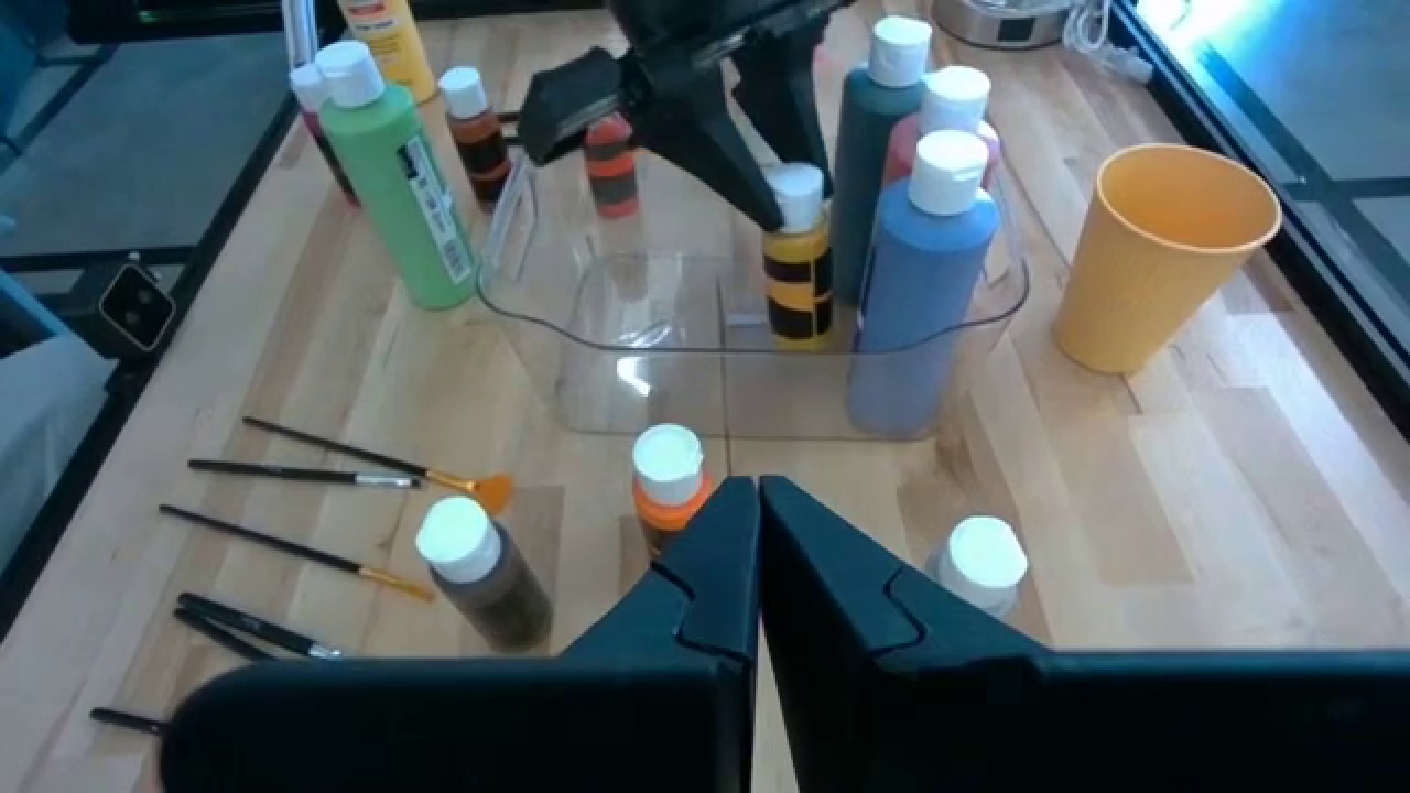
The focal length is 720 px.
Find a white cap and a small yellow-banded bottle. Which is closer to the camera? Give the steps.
White cap: at (457, 538), depth ≈ 26.2 cm
Small yellow-banded bottle: at (796, 245), depth ≈ 33.3 cm
Compare the depths: 26.2 < 33.3
Closer to the camera: white cap
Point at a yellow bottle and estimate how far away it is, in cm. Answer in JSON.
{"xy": [388, 40], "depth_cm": 58.5}
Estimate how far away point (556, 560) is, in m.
0.361
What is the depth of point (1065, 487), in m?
0.369
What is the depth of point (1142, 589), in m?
0.334
